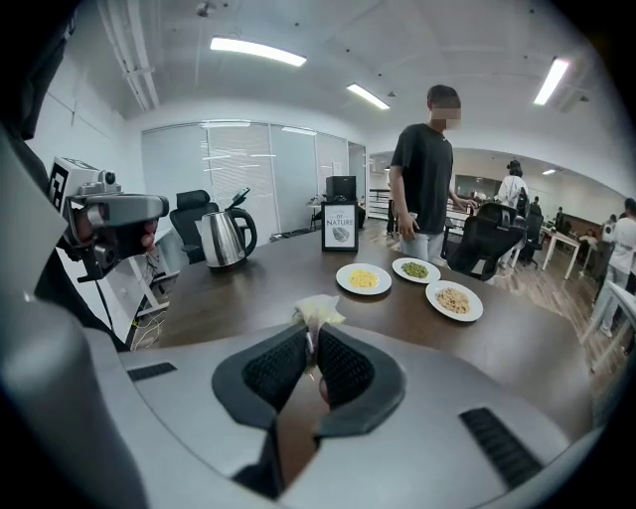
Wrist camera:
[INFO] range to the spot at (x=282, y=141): 2.6 meters
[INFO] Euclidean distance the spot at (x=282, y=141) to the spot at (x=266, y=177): 0.8 meters
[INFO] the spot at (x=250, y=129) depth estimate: 2.2 meters
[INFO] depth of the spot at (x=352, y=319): 0.3 meters
